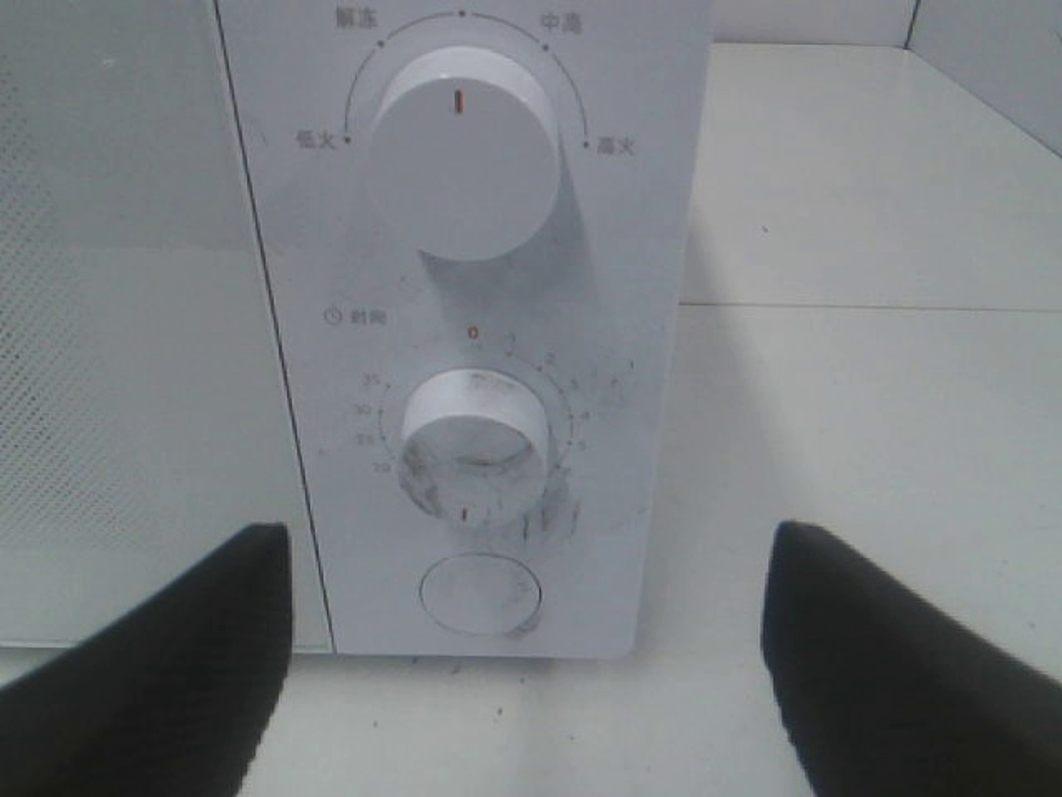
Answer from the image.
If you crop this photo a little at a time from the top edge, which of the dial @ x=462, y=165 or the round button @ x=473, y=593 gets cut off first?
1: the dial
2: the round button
1: the dial
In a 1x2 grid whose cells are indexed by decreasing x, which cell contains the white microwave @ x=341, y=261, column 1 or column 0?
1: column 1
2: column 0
1: column 1
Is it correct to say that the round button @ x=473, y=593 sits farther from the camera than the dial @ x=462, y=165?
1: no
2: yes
2: yes
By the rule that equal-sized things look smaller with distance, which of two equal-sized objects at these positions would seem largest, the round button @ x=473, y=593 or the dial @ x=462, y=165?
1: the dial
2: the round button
1: the dial
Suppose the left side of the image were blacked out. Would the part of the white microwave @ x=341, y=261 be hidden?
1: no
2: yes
2: yes
